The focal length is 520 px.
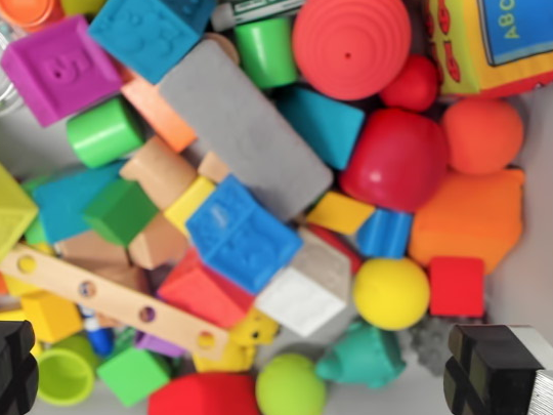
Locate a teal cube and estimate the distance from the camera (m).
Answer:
(153, 12), 0.313 m

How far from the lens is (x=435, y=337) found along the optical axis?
1.397ft

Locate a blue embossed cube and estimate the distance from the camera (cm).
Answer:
[242, 235], 34.0 cm

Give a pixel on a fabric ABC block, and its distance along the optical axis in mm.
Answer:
[509,19], 327 mm

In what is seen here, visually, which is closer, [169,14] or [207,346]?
[169,14]

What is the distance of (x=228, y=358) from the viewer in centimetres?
44.3

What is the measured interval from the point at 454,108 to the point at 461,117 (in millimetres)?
11

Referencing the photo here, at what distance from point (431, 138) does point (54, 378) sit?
37.8cm

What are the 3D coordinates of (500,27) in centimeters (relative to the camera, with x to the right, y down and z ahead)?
(14.0, -11.3, 32.8)

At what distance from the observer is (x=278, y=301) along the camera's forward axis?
0.41m

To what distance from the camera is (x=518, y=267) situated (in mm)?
413

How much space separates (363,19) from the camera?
1.059ft

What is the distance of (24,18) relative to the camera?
35.6 centimetres

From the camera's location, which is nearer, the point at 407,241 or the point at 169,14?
the point at 169,14

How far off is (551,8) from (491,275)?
0.733 feet

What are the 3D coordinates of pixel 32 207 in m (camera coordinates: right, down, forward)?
(-0.171, 0.000, 0.361)

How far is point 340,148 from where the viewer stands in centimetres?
36.6

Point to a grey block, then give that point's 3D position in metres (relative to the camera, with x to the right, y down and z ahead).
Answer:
(242, 127), at (-0.023, -0.053, 0.343)

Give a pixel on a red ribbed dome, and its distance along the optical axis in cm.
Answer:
[351,37], 32.3 cm

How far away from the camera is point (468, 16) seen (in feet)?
1.07

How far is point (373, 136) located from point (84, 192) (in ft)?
0.72

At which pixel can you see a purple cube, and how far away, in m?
(60, 68), 0.338 m
